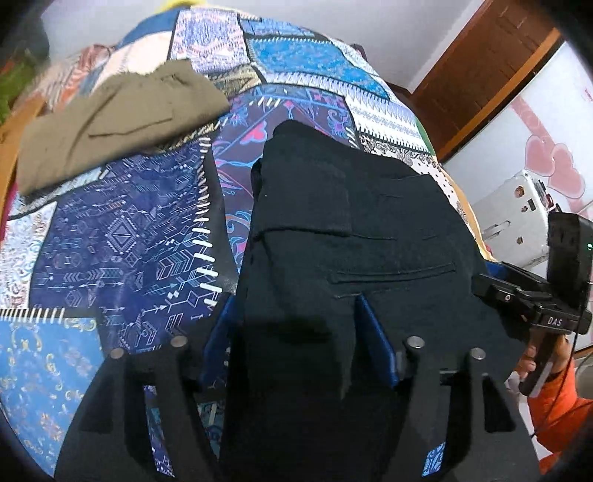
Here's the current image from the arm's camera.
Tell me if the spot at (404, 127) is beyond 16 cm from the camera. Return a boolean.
True
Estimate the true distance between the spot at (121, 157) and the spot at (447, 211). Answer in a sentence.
The spot at (121, 157) and the spot at (447, 211) are 35.5 cm apart.
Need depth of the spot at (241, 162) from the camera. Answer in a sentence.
The estimated depth of the spot at (241, 162) from the camera is 19.4 cm.
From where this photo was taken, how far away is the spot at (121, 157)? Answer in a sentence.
From the lens, the spot at (121, 157) is about 19.3 cm away.
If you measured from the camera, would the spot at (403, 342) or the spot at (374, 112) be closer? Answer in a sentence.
When the spot at (403, 342) and the spot at (374, 112) are compared by distance to the camera, the closer is the spot at (403, 342).
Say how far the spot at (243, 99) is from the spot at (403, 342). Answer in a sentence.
Between the spot at (243, 99) and the spot at (403, 342), the distance is 28.7 cm.
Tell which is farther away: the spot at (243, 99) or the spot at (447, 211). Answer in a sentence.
Of the pair the spot at (243, 99) and the spot at (447, 211), the one farther out is the spot at (243, 99).
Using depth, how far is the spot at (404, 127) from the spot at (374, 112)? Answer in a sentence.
As the crow flies, the spot at (404, 127) to the spot at (374, 112) is 8.4 cm.
